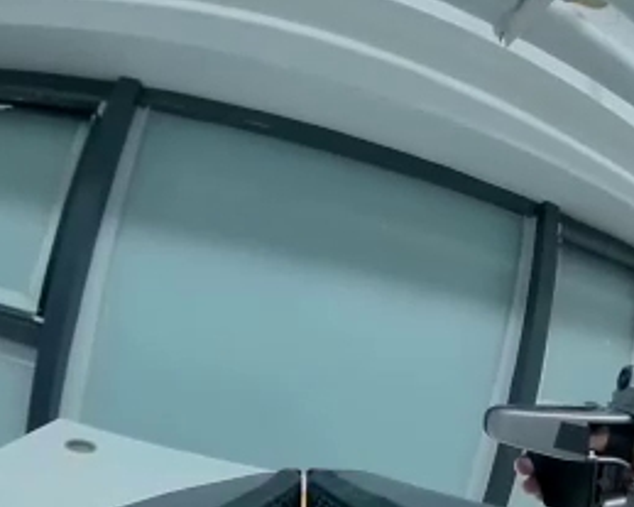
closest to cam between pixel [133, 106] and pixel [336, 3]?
Pixel [336, 3] sits closer.
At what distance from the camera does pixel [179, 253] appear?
I'd say 1.23 meters.
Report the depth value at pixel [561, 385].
It's about 1.44 meters away.
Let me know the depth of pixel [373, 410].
That's 1.28 meters.
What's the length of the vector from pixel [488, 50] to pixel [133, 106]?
About 1.21 meters apart.
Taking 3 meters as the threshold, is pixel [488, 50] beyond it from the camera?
no
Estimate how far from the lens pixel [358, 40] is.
I'd say 1.11 meters.
